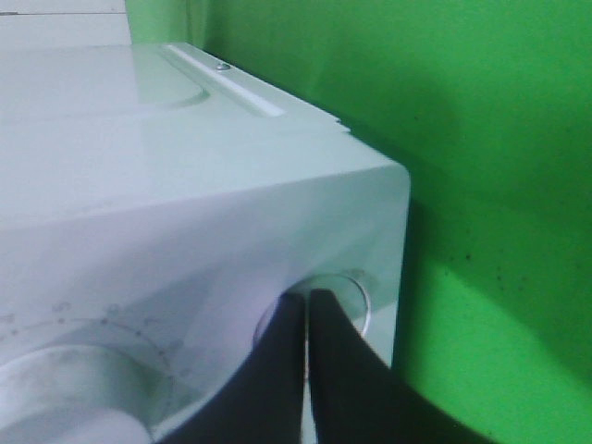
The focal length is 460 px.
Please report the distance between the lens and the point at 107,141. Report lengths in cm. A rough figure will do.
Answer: About 12 cm
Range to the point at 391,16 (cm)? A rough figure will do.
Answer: About 14 cm
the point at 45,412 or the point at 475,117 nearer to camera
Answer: The point at 45,412
